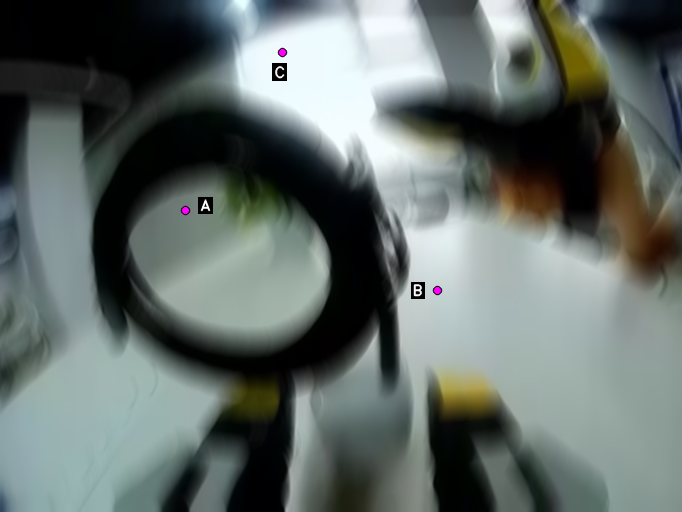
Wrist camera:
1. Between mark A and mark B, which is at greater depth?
mark A
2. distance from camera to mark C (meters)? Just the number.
1.86
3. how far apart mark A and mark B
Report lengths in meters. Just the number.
2.62
